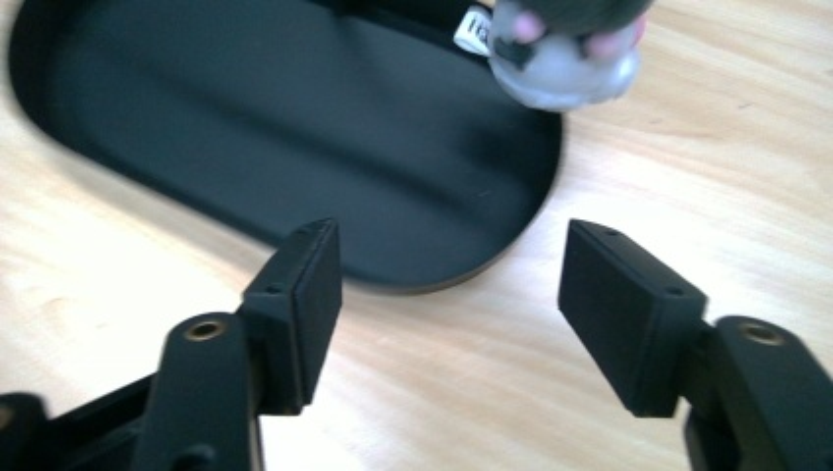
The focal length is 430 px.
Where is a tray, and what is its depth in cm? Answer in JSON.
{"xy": [295, 118], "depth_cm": 23.0}
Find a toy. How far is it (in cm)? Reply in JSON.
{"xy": [564, 52], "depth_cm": 15.3}
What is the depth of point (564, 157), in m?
0.218
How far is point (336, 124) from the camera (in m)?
0.228
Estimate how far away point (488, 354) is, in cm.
19.4
